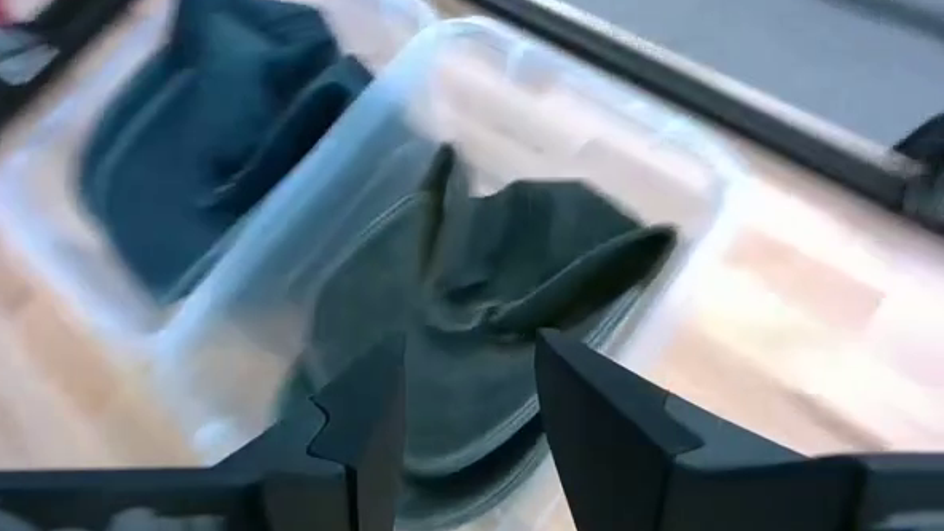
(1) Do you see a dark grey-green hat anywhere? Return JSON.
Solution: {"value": true}
